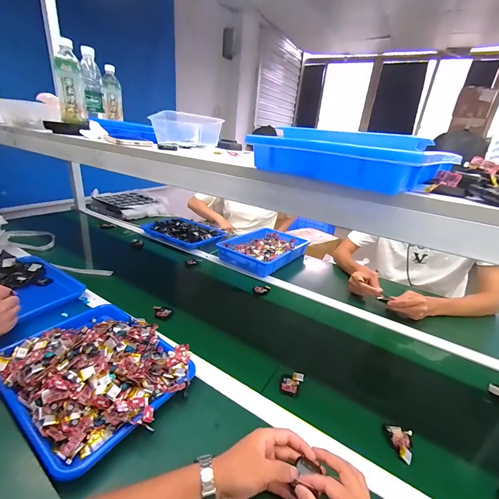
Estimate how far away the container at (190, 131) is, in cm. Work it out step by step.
Opposite edges: (147, 118), (222, 124)
True size ≈ 18.7 cm
Apparent size = √((222 - 147)² + (124 - 118)²) = 75 px
Focal length ≈ 270 px
Distance = focal length · true size / apparent size = 270 · 18.7 / 75 = 67.3 cm
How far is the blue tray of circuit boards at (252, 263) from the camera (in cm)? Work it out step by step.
Opposite edges: (227, 263), (305, 239)
True size ≈ 34.8 cm
Apparent size = √((305 - 227)² + (263 - 239)²) = 82 px
Distance = focal length · true size / apparent size = 270 · 34.8 / 82 = 114.6 cm
